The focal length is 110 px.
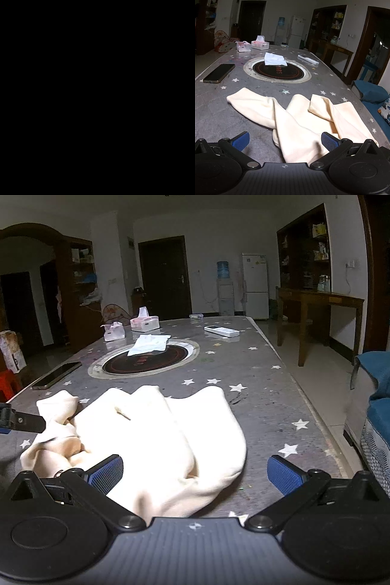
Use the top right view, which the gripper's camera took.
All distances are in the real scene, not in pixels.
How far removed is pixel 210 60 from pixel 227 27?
1773 millimetres

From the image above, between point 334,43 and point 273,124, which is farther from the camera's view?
point 334,43

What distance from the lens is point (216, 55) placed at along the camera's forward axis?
2487 mm

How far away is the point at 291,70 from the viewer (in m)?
0.532

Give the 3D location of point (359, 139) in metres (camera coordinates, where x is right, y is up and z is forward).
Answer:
(0.160, -0.096, 0.216)

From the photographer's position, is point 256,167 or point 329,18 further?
point 329,18

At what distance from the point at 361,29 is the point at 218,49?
3.916 metres

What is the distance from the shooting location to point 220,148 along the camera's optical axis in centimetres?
7.3

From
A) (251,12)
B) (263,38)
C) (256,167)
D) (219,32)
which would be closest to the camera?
(256,167)

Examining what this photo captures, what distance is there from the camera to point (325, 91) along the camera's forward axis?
1.382 feet

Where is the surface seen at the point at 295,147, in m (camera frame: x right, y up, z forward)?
(0.006, -0.080, 0.167)

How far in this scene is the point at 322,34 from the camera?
3956 millimetres

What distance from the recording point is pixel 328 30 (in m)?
3.284

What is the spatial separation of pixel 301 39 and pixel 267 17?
175.8 cm

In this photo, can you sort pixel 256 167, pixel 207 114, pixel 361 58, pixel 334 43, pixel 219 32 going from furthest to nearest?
pixel 219 32, pixel 334 43, pixel 361 58, pixel 207 114, pixel 256 167

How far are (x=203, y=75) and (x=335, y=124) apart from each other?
504 millimetres

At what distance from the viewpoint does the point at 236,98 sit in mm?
258

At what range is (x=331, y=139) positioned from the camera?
0.357 feet

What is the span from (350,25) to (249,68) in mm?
2922

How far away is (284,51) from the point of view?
2.728 feet

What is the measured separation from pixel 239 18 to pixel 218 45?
5.598 ft

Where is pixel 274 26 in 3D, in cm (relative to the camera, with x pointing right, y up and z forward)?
(-71.7, 306.6, 404.5)

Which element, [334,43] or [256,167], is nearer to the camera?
[256,167]
